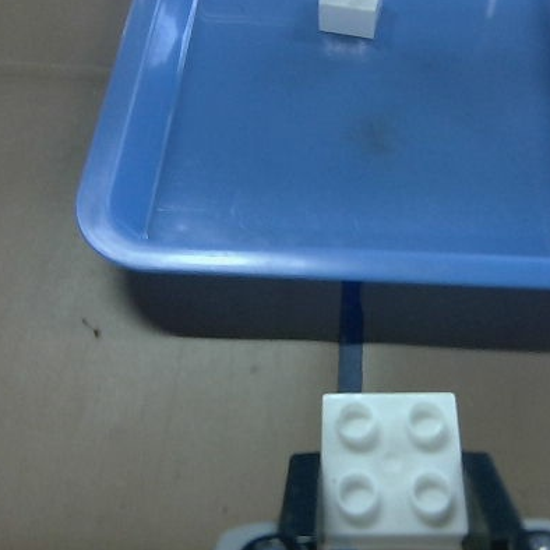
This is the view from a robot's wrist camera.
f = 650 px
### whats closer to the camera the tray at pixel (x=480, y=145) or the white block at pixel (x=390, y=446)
the white block

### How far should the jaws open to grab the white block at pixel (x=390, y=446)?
0.030m

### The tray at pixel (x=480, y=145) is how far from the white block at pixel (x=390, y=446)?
0.230m

